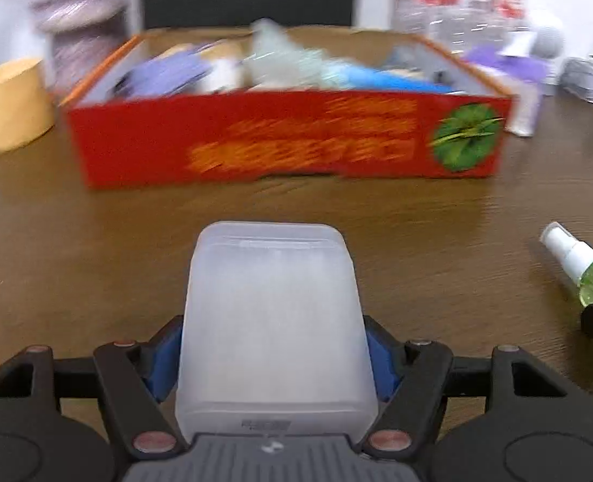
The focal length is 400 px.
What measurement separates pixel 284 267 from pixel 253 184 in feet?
0.49

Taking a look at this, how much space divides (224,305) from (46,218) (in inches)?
7.74

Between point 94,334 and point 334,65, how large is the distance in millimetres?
304

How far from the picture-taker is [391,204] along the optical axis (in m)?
0.27

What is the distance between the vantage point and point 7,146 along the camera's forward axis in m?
0.32

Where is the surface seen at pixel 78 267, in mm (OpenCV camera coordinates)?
(-127, 17, 211)

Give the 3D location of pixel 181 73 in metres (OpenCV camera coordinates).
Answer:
(-0.082, -0.120, 0.264)

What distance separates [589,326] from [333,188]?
0.623 ft

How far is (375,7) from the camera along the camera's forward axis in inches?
19.72

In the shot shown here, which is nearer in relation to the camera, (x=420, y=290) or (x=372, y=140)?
(x=420, y=290)

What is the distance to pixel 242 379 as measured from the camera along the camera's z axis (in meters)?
0.11

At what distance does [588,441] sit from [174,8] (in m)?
0.48

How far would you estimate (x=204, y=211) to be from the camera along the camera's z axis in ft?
0.83

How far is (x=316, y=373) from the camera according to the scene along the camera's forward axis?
112 millimetres

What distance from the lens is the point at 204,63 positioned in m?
0.26

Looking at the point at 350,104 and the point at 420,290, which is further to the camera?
the point at 350,104

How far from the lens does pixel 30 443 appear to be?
0.05 m

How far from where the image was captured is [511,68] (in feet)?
1.15

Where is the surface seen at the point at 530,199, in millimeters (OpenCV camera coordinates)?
(187, -31, 282)

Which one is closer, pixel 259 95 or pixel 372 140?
pixel 259 95

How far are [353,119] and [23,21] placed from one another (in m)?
0.55

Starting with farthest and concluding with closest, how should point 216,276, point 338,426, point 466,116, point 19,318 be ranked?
point 466,116, point 19,318, point 216,276, point 338,426

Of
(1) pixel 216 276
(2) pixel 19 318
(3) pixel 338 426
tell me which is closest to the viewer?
(3) pixel 338 426
